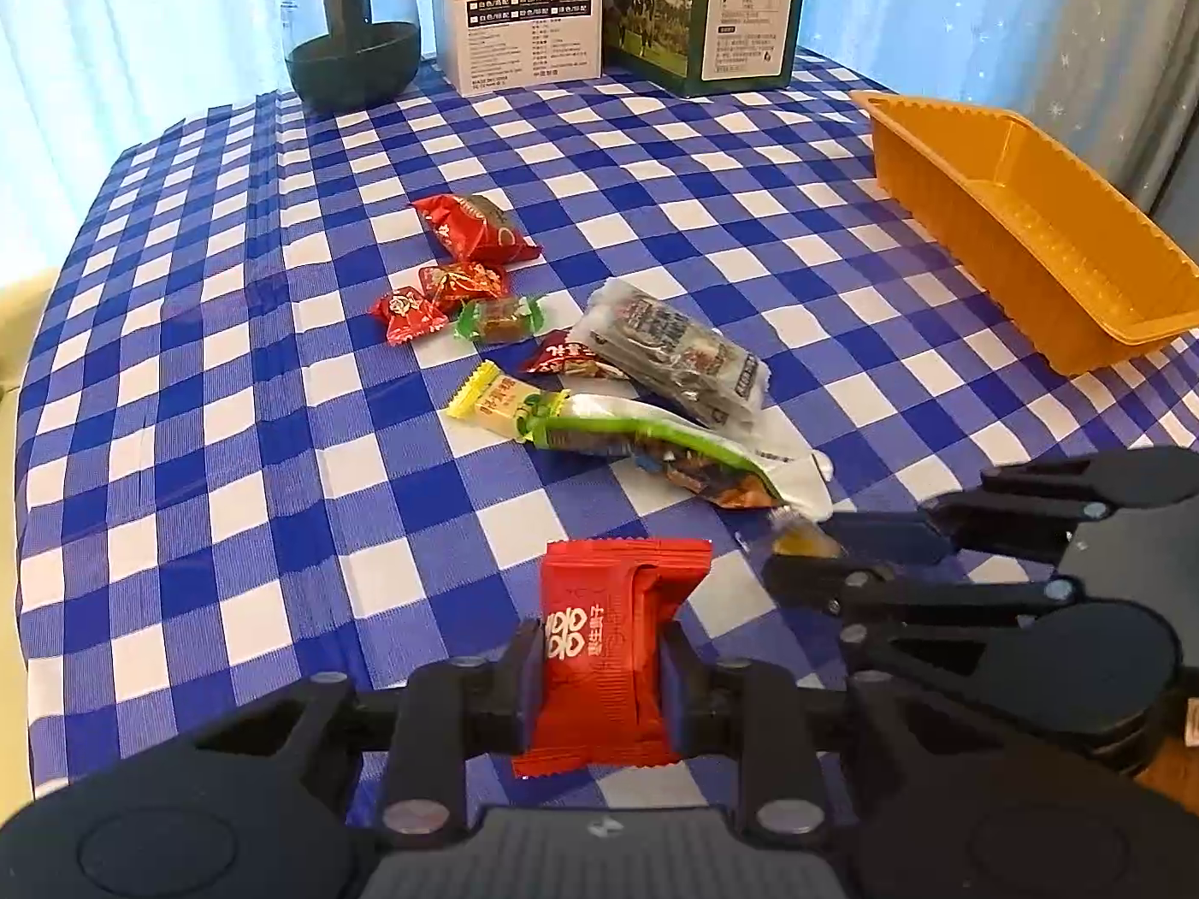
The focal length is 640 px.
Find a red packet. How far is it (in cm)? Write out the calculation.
Pixel: (609, 595)
Edge pixels: (597, 762), (629, 539)
Span in the image = √((629 - 597)² + (762 - 539)²) = 225 px
Actual span ≈ 5.3 cm
Depth = focal length × actual span / span in the image = 640 × 5.3 / 225 = 15.1 cm
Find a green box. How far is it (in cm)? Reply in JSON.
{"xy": [699, 16], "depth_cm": 42.2}
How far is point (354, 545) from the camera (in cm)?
23.0
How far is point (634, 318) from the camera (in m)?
0.262
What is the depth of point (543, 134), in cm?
42.5
